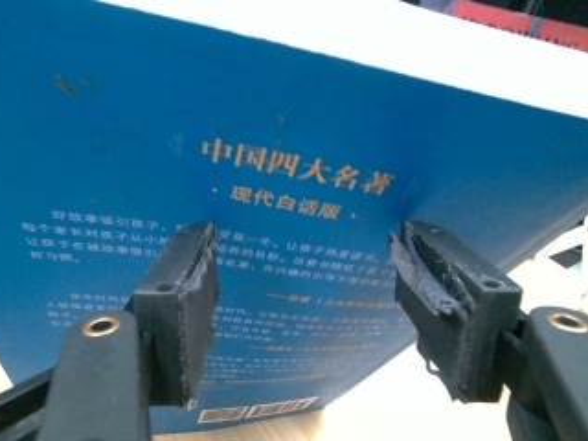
camera range to the spot at pixel (101,282): 0.114 meters
depth at the blue back cover at (160,146): 0.092 meters
distance between the spot at pixel (78,302) and the blue back cover at (160,146): 0.067 meters
